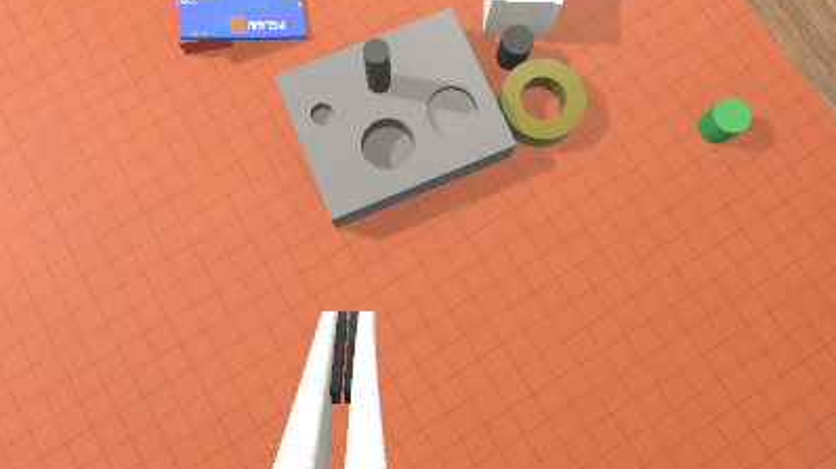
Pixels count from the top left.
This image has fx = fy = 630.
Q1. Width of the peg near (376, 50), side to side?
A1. Around 1.6 cm.

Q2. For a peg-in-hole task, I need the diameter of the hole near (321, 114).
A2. Around 1.6 cm.

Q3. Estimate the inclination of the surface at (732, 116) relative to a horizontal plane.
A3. Around 0 deg.

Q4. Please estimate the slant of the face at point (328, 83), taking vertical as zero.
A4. Around 90 deg.

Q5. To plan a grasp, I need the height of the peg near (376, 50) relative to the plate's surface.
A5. Around 4.9 cm.

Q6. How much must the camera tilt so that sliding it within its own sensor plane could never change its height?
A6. Around 9 deg.

